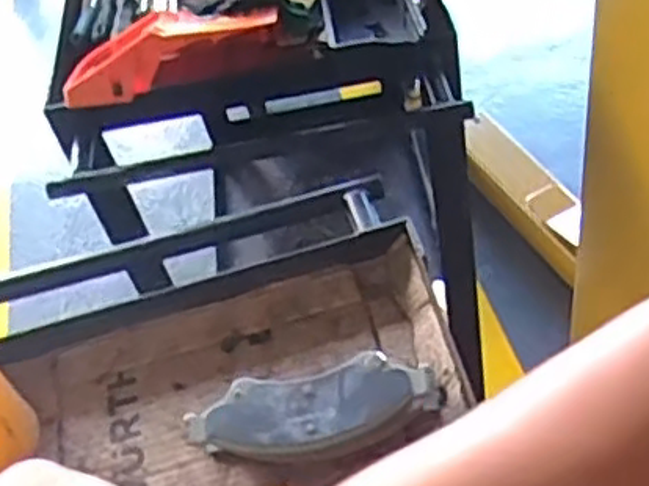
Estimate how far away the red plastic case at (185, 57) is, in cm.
95.4
